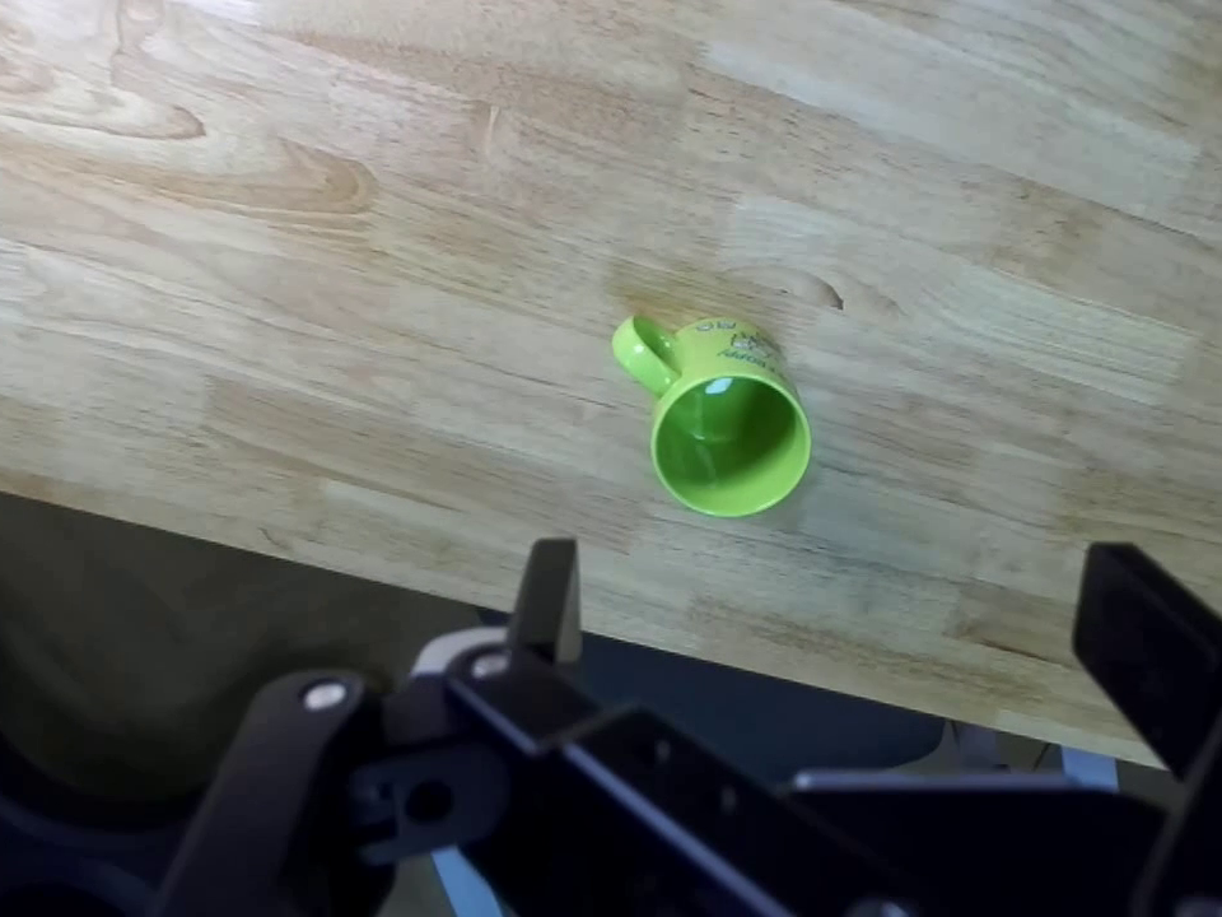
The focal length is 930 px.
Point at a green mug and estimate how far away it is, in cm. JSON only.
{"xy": [731, 441], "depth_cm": 58.0}
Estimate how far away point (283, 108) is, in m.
0.505
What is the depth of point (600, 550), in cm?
63.7
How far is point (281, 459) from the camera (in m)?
0.600
